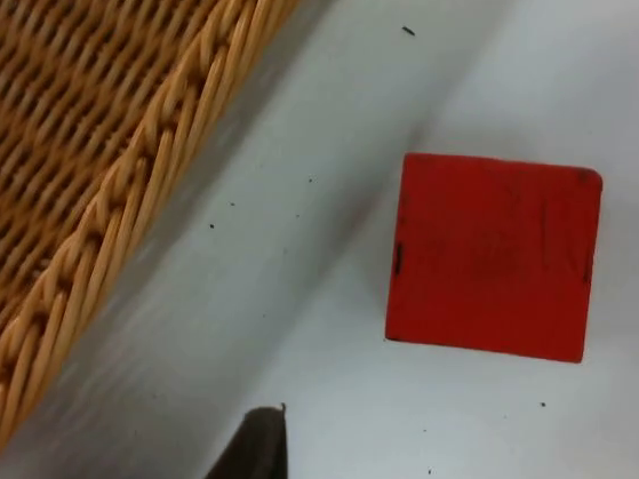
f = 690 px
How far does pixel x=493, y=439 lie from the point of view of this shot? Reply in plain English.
Pixel x=493, y=439 has a depth from the camera of 222 mm.
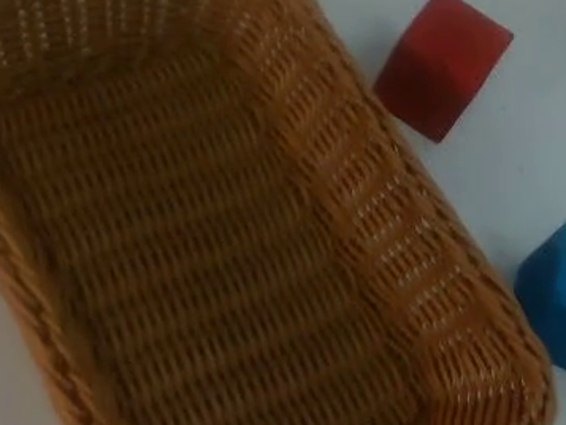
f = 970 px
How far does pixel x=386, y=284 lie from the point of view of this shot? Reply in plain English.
Pixel x=386, y=284 has a depth from the camera of 456 mm.
